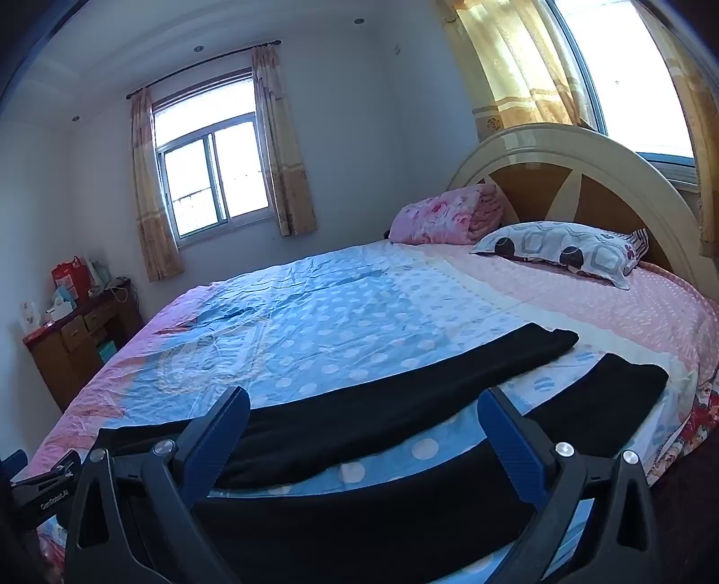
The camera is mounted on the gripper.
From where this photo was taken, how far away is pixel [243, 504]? 23.9 centimeters
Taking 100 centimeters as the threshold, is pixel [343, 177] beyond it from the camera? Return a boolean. true
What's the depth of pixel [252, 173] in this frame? 219.9 centimeters
